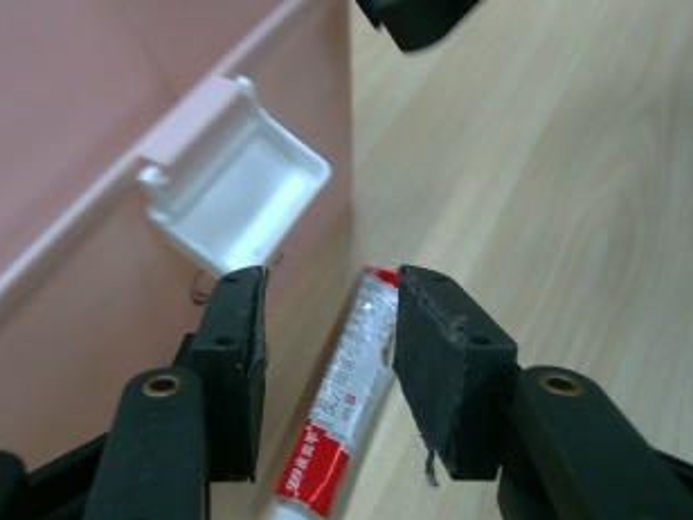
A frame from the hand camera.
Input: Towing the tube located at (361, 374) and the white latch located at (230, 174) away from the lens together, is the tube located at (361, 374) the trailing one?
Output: no
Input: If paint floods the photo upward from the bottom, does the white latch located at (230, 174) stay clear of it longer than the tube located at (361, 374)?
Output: yes
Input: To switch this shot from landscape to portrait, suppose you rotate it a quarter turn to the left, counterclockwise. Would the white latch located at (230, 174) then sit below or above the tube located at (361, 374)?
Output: below
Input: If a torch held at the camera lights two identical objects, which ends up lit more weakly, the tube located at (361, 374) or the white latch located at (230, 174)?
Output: the tube
